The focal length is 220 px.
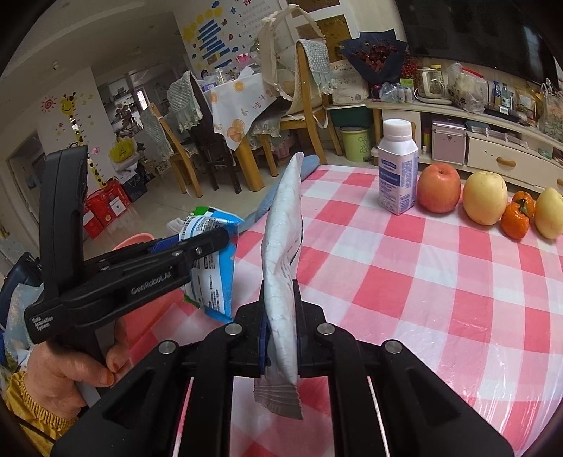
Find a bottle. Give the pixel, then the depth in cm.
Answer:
(398,169), 24.7 cm

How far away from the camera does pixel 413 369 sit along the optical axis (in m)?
0.050

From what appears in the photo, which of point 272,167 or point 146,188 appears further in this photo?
point 146,188

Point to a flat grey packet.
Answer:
[283, 246]

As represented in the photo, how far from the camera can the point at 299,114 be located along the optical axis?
1211 mm

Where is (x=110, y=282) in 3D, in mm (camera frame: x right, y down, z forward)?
(-88, 25, 82)

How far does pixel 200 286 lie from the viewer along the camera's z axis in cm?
17.3

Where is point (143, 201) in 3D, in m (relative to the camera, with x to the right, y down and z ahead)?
(-1.787, -0.392, 2.327)

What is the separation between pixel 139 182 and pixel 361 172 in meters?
3.129

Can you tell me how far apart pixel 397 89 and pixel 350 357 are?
1346 mm

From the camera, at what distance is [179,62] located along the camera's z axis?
3.181 metres

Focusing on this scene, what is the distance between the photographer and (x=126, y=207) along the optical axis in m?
2.383

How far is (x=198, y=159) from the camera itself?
1.656m

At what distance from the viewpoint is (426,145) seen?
1.040m

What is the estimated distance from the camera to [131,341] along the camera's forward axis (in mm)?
235

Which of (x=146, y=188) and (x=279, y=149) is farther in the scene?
(x=146, y=188)

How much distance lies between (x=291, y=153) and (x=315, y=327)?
6.047 ft

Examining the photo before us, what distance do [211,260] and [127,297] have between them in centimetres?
8.9

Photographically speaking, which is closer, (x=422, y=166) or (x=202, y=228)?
(x=202, y=228)
